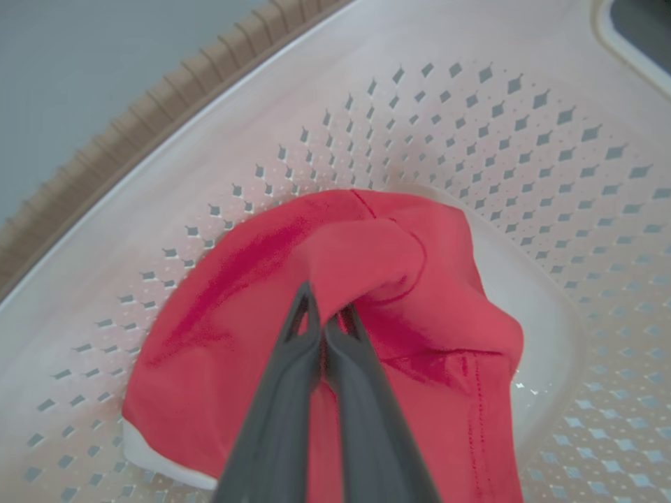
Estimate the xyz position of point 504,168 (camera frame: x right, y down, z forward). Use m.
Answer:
(0.091, -0.045, 0.185)

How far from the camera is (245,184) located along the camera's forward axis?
0.173 meters

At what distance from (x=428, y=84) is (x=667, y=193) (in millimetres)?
110

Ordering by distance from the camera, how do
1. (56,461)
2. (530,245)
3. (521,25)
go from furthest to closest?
1. (530,245)
2. (56,461)
3. (521,25)

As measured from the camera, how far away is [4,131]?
0.260 metres

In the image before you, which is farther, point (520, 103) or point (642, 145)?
point (520, 103)

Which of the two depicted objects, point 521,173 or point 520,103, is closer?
point 520,103

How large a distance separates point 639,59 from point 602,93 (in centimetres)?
1.5

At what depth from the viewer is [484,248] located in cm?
22.8

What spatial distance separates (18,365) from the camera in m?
0.132

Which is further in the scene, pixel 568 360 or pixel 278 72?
pixel 568 360

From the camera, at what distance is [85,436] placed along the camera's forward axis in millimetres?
169

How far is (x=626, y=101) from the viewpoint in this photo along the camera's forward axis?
0.124 m

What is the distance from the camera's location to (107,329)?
16.4 cm

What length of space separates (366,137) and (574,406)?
0.198 metres

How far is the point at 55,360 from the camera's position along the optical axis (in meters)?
0.147

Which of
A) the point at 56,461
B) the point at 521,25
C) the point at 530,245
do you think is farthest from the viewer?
the point at 530,245

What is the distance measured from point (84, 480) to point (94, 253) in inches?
4.76

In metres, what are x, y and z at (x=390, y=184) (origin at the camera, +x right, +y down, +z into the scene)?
(0.038, -0.046, 0.237)

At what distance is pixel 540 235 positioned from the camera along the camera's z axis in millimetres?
198

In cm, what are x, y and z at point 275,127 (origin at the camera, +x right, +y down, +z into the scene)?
(-2.8, -5.8, 16.0)

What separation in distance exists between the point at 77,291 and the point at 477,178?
212 mm
